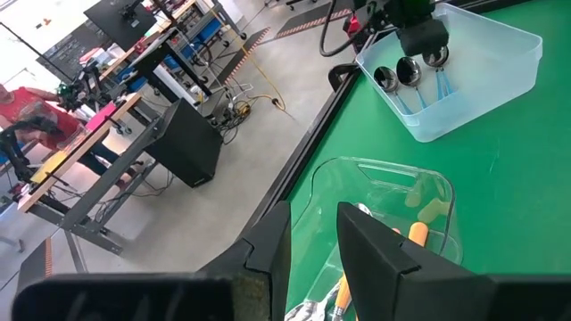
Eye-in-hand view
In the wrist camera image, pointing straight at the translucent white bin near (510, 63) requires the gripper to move up.
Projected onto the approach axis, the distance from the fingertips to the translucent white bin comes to 29.3cm.
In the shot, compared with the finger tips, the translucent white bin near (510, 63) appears higher.
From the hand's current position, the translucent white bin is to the right.
